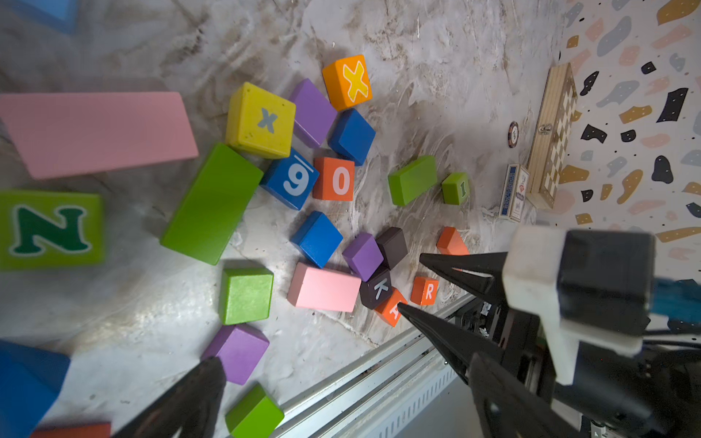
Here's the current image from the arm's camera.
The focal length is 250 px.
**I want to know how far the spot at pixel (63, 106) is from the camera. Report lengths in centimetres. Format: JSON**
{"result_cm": 9.9}

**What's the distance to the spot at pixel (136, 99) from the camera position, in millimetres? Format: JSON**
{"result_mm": 112}

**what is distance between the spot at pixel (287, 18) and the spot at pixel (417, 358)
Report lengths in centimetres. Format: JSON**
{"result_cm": 37.3}

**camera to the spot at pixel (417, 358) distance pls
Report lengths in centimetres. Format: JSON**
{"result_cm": 33.9}

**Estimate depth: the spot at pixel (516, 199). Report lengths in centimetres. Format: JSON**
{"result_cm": 43.1}

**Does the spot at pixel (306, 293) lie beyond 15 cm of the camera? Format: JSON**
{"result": true}

